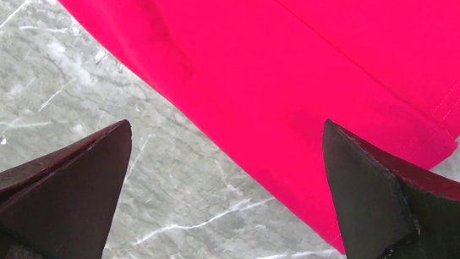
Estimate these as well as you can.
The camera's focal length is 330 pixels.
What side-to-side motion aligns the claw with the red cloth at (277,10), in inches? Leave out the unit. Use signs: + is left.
-1.3
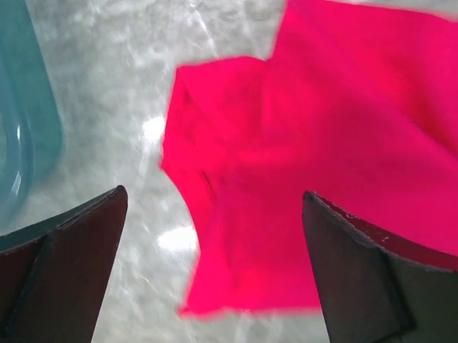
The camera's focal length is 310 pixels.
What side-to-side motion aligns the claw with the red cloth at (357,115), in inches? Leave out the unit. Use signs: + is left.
-4.3
